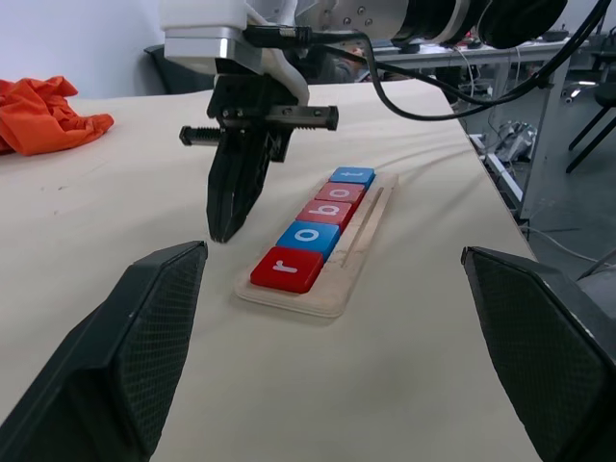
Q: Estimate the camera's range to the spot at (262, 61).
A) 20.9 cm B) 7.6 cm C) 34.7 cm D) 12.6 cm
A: A)
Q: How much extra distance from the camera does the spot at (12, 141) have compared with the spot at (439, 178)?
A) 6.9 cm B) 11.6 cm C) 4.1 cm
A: B)
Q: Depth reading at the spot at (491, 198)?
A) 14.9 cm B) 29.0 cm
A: B)
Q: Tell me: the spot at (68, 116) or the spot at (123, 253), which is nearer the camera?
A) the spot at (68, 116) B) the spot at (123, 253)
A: B)
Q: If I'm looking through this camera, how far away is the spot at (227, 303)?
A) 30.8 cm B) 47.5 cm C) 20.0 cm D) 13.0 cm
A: C)
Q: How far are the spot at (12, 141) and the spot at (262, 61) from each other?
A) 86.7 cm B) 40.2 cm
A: B)
